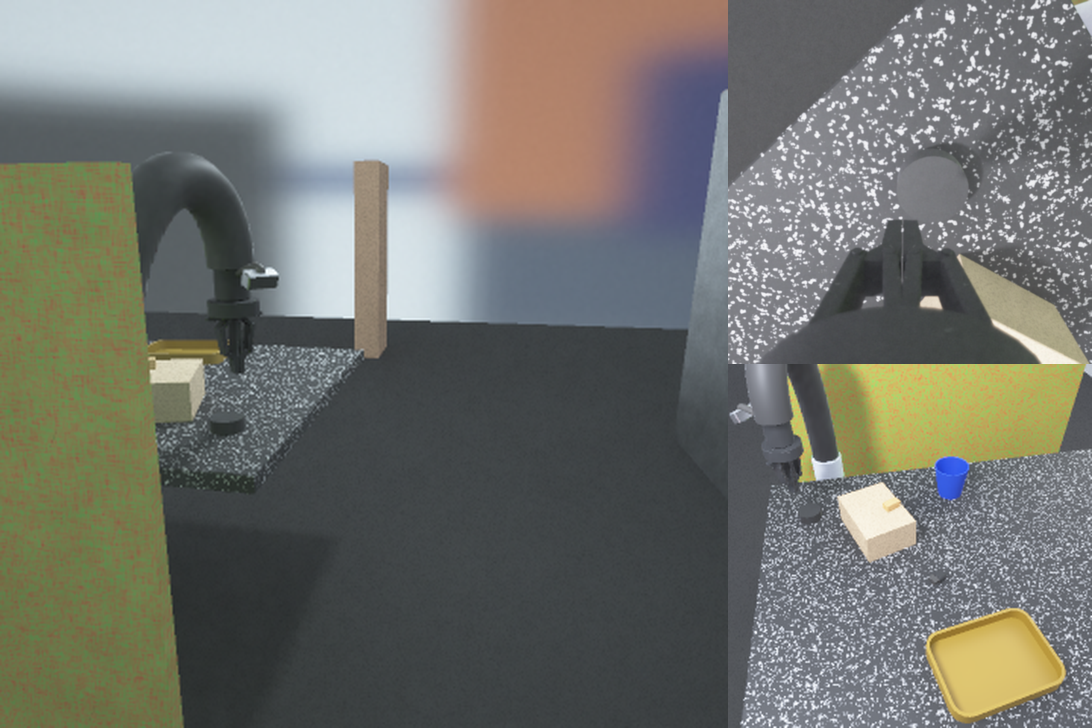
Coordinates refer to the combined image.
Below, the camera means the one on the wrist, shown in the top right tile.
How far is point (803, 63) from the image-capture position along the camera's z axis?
2.642ft

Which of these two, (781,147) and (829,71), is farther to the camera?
(829,71)

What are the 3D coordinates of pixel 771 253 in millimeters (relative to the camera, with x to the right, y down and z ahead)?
(-136, 70, 298)

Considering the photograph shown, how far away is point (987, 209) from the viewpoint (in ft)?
0.924

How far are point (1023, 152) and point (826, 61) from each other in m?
0.694

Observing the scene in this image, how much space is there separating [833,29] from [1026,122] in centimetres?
68.9

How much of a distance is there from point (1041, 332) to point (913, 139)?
0.196 m

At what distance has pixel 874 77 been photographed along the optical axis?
239mm

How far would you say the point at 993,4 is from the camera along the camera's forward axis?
0.221m

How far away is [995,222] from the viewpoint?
0.287 m

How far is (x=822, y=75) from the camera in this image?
0.817 metres

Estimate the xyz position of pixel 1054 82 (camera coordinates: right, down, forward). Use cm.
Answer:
(11.5, -7.8, 24.1)

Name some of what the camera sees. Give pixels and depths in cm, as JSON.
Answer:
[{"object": "cap", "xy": [931, 185], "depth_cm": 24.7}]

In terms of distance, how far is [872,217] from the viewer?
284mm

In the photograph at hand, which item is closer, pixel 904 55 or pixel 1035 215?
pixel 904 55

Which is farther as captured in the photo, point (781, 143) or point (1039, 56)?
point (781, 143)

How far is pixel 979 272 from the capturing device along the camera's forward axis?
28.9 centimetres

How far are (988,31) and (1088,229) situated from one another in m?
0.203
